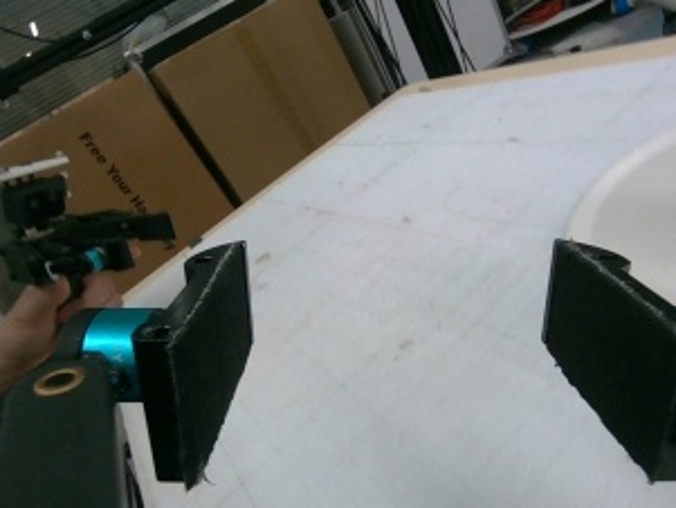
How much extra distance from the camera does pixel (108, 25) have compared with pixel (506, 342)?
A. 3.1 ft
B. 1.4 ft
A.
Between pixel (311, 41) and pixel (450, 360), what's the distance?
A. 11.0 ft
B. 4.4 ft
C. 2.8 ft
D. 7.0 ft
D.
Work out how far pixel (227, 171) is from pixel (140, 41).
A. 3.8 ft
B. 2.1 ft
B.
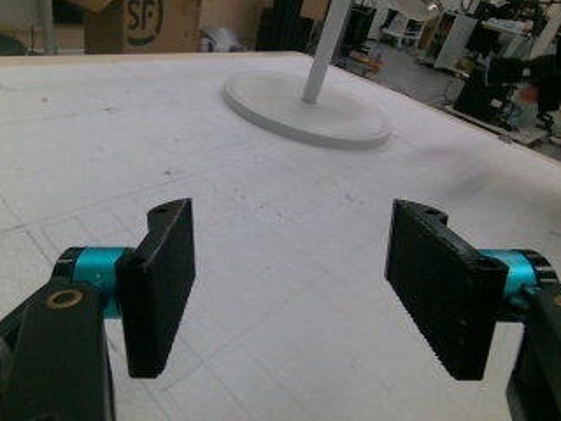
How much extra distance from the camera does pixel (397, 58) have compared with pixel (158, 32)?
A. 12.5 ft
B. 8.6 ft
B.
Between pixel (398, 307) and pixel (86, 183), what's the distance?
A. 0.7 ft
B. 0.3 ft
A.
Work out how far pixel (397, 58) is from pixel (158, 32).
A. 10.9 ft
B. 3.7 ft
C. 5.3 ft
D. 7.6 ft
A.
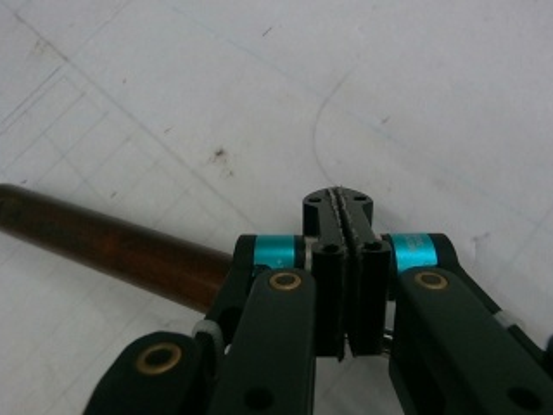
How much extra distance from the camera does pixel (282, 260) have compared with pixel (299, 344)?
0.1 ft
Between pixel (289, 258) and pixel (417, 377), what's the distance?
0.1 ft
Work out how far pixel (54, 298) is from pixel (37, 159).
0.2 ft
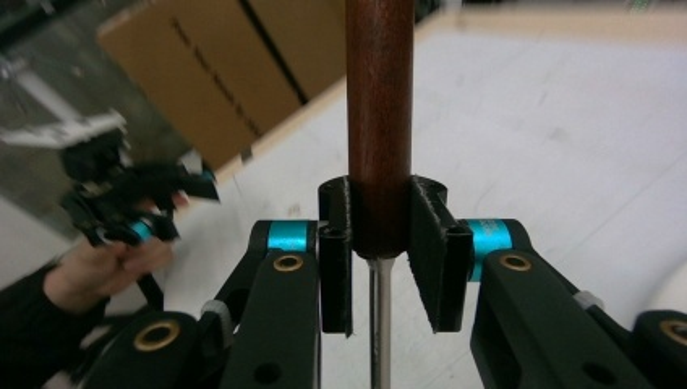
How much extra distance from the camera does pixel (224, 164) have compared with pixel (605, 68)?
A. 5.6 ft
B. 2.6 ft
A.
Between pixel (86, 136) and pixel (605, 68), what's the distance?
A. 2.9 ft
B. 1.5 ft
B.
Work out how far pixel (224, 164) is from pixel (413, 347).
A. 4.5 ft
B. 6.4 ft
B.
